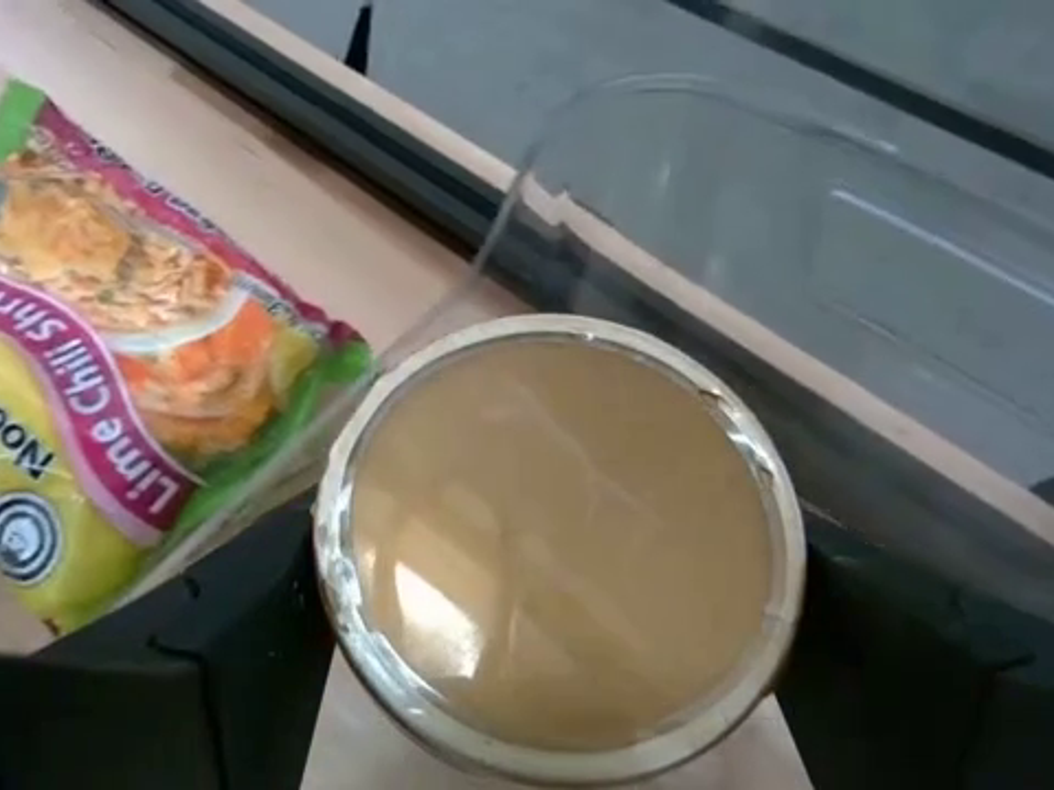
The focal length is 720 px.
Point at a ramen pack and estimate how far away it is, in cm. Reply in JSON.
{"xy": [51, 429], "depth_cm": 17.8}
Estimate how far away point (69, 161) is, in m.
0.223
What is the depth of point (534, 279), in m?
0.240
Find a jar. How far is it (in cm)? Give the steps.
Pixel: (561, 538)
Endpoints: (317, 549), (804, 549)
Span in pixels = 804 − 317 = 487 px
Actual span ≈ 5.8 cm
Depth = focal length × actual span ÷ span in pixels = 720 × 5.8 ÷ 487 = 8.6 cm
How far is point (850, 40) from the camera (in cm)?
155.1
